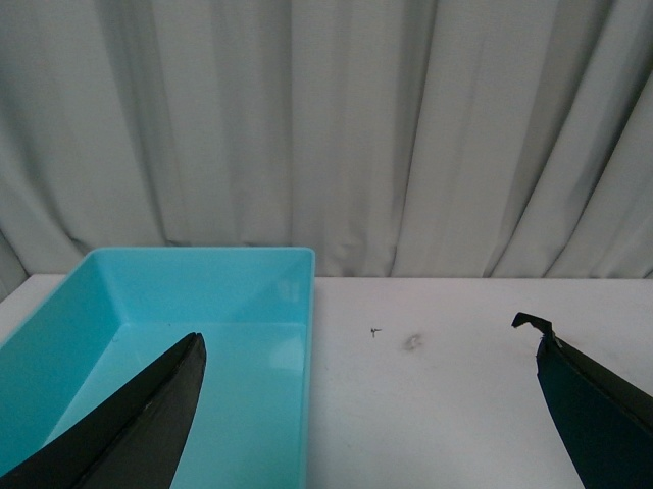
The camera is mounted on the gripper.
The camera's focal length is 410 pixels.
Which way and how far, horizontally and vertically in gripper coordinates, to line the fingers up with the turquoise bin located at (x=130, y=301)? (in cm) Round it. It's 24 centimeters to the left and 22 centimeters down.
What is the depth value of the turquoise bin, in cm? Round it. That's 47 centimeters.
